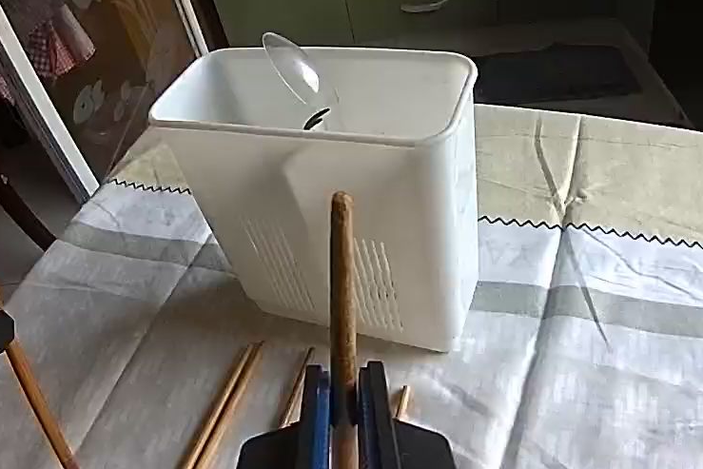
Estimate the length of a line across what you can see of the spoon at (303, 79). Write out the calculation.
Real size ≈ 4.7 cm
Edge pixels: (282, 36), (324, 119)
Apparent size = √((324 - 282)² + (119 - 36)²) = 93 px
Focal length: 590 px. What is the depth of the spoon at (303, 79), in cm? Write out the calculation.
Depth = focal length × real size / apparent size = 590 × 4.7 / 93 = 29.8 cm
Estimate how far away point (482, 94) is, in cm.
165.1
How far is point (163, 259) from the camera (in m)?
0.42
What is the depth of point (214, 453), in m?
0.31
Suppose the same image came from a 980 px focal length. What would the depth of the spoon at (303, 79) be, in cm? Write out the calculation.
Depth = focal length × real size / apparent size = 980 × 4.7 / 93 = 49.5 cm
